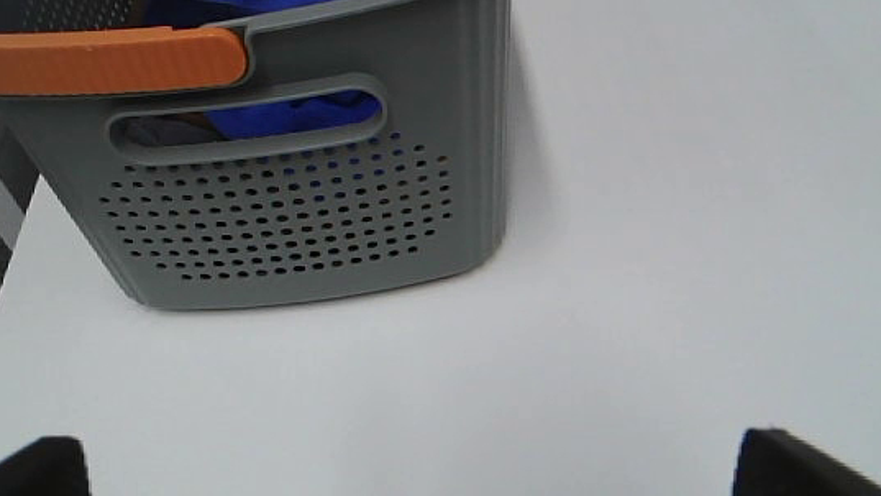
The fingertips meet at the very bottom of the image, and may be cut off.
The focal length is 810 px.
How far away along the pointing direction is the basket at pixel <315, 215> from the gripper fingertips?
About 28.4 cm.

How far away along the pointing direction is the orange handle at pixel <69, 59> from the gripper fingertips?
About 22.3 cm.

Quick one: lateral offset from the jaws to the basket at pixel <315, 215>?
Something like 4.3 cm left.

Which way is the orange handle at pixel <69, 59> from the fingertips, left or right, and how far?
12.8 cm left.

